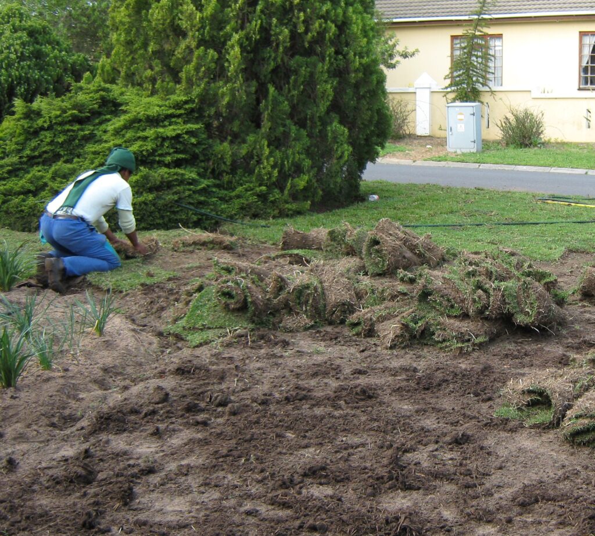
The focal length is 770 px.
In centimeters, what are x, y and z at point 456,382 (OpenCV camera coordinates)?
(105, 76, 507)

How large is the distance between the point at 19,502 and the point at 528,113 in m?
20.1

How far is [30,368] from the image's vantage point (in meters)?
5.22

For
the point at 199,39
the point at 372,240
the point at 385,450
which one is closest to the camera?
the point at 385,450

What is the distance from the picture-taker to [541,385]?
4.58m

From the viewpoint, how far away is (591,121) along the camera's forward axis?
2230cm

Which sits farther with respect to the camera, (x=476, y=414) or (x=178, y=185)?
(x=178, y=185)

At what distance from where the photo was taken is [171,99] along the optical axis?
10258mm

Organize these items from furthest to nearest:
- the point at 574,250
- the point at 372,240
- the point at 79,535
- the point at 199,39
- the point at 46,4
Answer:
the point at 46,4 → the point at 199,39 → the point at 574,250 → the point at 372,240 → the point at 79,535

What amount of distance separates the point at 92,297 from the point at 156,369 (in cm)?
187

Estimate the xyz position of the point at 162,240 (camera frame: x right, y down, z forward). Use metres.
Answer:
(-1.59, -0.33, 9.02)

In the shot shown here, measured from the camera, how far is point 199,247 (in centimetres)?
870

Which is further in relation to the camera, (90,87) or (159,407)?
(90,87)

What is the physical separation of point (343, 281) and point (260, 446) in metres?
2.44

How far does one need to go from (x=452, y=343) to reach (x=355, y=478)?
2.04m

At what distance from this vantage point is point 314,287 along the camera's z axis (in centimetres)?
626

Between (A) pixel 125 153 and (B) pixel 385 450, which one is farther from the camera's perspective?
(A) pixel 125 153

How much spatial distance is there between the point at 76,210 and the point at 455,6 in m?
20.5

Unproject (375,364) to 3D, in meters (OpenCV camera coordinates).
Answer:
(0.55, 0.68, 5.44)

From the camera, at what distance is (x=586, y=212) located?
10820 mm

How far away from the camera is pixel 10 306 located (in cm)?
561

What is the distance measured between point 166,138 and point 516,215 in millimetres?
4860

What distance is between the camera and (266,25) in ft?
34.1
